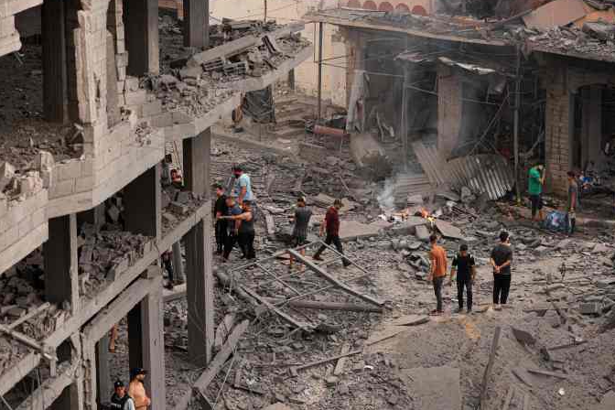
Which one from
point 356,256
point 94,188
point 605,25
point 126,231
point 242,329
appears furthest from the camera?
point 605,25

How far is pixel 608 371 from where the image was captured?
23127 millimetres

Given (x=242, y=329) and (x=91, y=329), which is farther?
(x=242, y=329)

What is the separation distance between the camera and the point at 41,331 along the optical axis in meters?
17.4

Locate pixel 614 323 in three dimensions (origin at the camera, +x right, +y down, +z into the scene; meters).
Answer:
(5.23, 2.02, 24.09)

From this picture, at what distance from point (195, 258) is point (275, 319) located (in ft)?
8.24

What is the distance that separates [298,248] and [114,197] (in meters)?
6.70

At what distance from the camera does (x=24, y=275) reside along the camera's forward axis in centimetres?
1875

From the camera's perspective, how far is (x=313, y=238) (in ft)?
98.4

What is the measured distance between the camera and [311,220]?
106 feet

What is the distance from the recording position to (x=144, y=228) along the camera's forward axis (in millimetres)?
20964

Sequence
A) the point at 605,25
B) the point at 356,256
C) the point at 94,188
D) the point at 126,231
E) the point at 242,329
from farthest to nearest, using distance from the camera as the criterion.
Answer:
the point at 605,25, the point at 356,256, the point at 242,329, the point at 126,231, the point at 94,188

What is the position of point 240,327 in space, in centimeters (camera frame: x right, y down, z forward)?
(-116, 212, 2471)

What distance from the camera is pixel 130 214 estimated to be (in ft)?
68.9

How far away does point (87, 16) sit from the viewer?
16996mm

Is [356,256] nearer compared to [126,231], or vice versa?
[126,231]

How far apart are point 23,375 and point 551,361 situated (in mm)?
9890

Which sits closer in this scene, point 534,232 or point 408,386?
point 408,386

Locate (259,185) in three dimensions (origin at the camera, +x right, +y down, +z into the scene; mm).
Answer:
(-1202, -493, 35609)

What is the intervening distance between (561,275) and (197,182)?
844cm

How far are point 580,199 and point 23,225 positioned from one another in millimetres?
22071

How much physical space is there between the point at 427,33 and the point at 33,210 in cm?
2300

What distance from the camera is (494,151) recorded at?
3773 cm
